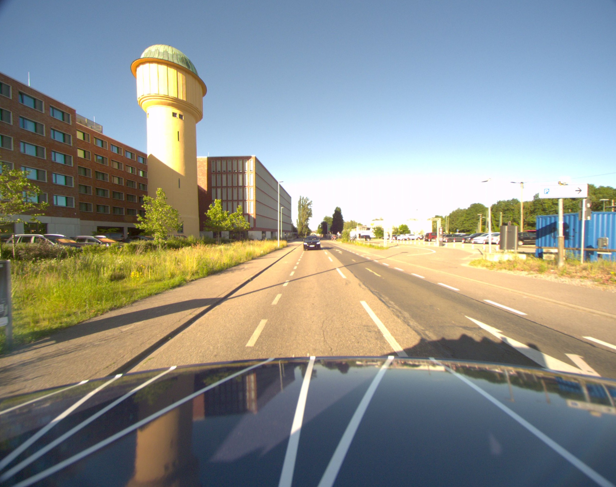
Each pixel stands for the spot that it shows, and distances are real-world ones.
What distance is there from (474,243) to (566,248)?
20.9 meters

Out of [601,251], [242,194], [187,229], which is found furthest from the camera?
[242,194]

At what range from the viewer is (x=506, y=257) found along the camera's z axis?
37.8 feet

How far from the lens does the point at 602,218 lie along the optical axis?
31.9 ft

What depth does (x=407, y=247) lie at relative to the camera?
85.0 ft

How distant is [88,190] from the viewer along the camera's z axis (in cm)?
4100

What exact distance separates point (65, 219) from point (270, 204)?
4536cm

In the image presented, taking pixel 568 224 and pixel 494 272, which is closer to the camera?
pixel 494 272

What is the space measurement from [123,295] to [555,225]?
18.3m

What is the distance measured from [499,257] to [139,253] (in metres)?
22.0

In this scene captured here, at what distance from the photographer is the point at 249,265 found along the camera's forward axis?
13.9m

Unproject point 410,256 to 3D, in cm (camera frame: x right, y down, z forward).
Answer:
(797, 98, 1779)

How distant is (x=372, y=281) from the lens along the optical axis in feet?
26.0

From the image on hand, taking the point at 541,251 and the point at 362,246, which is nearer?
the point at 541,251

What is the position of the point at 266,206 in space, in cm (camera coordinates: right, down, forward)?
(-1190, -1048, 6646)

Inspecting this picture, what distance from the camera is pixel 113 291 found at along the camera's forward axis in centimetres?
695

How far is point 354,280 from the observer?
8.33 meters

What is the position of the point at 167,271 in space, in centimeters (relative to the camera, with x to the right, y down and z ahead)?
(-508, 101, 850)

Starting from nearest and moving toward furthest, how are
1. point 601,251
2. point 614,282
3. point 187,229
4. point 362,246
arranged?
1. point 614,282
2. point 601,251
3. point 362,246
4. point 187,229

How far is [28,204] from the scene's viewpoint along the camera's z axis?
2954 cm

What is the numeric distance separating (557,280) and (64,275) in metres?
15.0

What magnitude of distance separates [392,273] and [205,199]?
57.5 m

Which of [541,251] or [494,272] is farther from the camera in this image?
[541,251]
